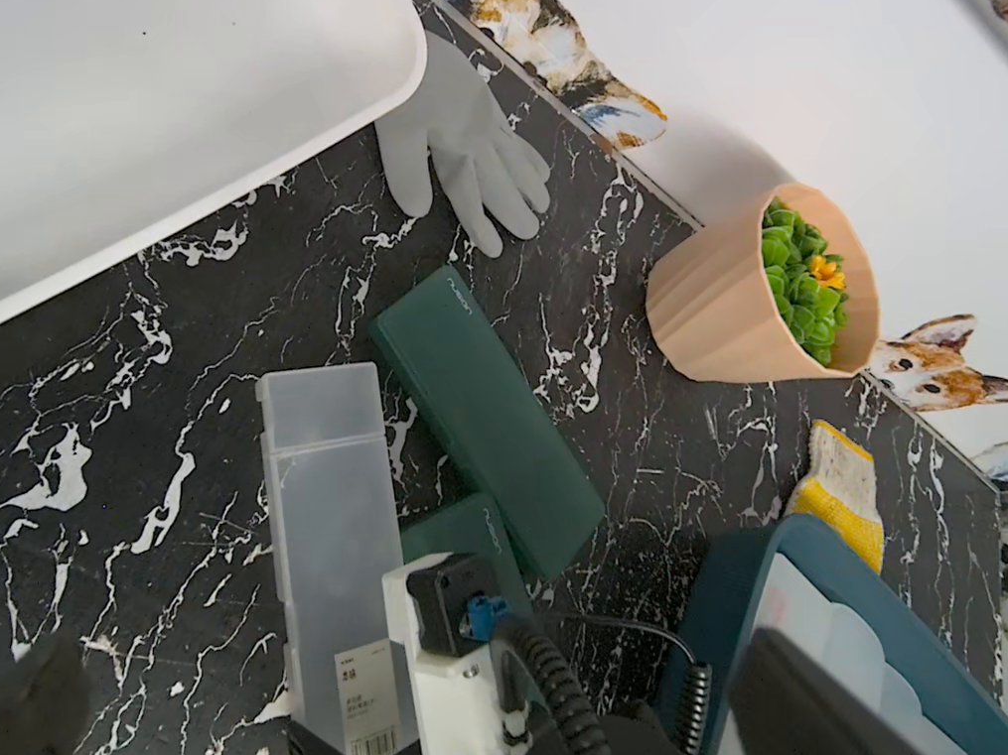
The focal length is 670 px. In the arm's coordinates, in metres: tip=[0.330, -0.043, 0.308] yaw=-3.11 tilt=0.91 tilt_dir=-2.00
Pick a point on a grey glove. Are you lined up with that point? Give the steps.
Grey glove: at (447, 127)
Spot straight below the gripper: (130, 566)
Gap right in the picture ≈ 0.174 m
Gap up in the picture ≈ 0.271 m
Picture right, in the arm's axes = (cos(yaw), sin(yaw)) = (cos(-3.11), sin(-3.11)) = (-1.000, -0.032)
Picture up, in the arm's axes = (-sin(yaw), cos(yaw)) = (0.032, -1.000)
Move = gap right · picture right + gap up · picture up = 0.174 · (-1.000, -0.032) + 0.271 · (0.032, -1.000) = (-0.165, -0.277) m
Goal = tip + move = (0.330, -0.043) + (-0.165, -0.277) = (0.165, -0.320) m
Distance to move = √((-0.165)² + (-0.277)²) = 0.322 m
Lined up (within 0.02 m)? 0.322 ≥ 0.02, so no
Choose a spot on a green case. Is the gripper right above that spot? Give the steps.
Green case: at (433, 334)
Spot straight below the gripper: (130, 566)
Gap right in the picture ≈ 0.163 m
Gap up in the picture ≈ 0.127 m
Picture right, in the arm's axes = (cos(yaw), sin(yaw)) = (cos(-3.11), sin(-3.11)) = (-1.000, -0.032)
Picture up, in the arm's axes = (-sin(yaw), cos(yaw)) = (0.032, -1.000)
Move = gap right · picture right + gap up · picture up = 0.163 · (-1.000, -0.032) + 0.127 · (0.032, -1.000) = (-0.159, -0.132) m
Goal = tip + move = (0.330, -0.043) + (-0.159, -0.132) = (0.171, -0.175) m
Distance to move = √((-0.159)² + (-0.132)²) = 0.207 m
Lined up (within 0.02 m)? 0.207 ≥ 0.02, so no
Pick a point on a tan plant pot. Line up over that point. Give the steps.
Tan plant pot: at (725, 338)
Spot straight below the gripper: (130, 566)
Gap right in the picture ≈ 0.373 m
Gap up in the picture ≈ 0.136 m
Picture right, in the arm's axes = (cos(yaw), sin(yaw)) = (cos(-3.11), sin(-3.11)) = (-1.000, -0.032)
Picture up, in the arm's axes = (-sin(yaw), cos(yaw)) = (0.032, -1.000)
Move = gap right · picture right + gap up · picture up = 0.373 · (-1.000, -0.032) + 0.136 · (0.032, -1.000) = (-0.369, -0.148) m
Goal = tip + move = (0.330, -0.043) + (-0.369, -0.148) = (-0.039, -0.191) m
Distance to move = √((-0.369)² + (-0.148)²) = 0.398 m
Lined up already (within 0.02 m)? 0.398 ≥ 0.02, so no
